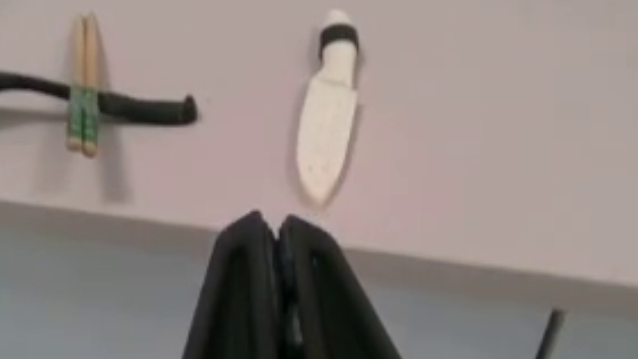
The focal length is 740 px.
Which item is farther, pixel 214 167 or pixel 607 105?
pixel 607 105

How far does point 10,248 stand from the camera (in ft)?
1.17

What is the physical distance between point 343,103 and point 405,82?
2.38 inches

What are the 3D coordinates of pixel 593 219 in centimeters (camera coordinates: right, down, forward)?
(11.8, 1.9, 34.3)

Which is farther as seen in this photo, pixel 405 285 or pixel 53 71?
pixel 53 71

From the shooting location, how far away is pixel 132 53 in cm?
47.2

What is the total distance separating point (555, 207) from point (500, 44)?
7.23 inches

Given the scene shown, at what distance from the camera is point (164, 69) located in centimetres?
45.4

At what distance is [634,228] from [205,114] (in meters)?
0.22

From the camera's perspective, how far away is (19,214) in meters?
0.33

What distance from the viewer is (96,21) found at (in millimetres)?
500

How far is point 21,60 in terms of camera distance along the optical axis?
0.46m

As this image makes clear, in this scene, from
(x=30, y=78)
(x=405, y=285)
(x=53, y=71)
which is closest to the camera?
(x=405, y=285)

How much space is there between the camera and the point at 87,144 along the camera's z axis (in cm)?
31.8

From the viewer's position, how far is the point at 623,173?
0.38 metres

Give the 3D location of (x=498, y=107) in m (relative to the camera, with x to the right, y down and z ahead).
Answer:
(0.095, -0.037, 0.426)

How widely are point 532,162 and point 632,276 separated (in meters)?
0.08

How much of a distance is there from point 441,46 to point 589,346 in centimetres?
22.0

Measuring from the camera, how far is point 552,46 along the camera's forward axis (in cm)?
50.3

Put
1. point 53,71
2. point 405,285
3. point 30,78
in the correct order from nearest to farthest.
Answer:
point 405,285 < point 30,78 < point 53,71

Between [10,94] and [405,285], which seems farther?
[10,94]

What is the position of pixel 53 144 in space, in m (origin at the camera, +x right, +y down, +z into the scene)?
(-0.138, -0.018, 0.372)

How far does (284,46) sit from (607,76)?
7.60 inches
